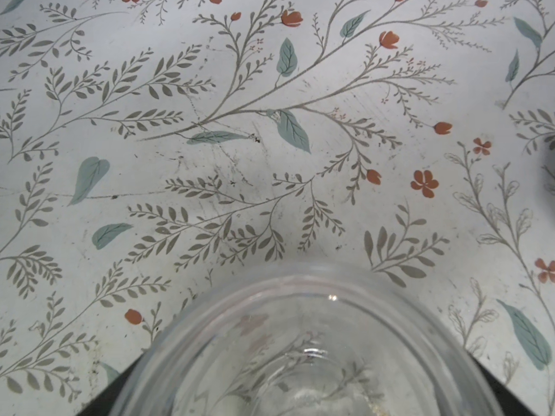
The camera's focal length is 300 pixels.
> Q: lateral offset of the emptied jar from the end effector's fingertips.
Left: 0.4cm
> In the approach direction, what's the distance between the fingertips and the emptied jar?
~3.3cm
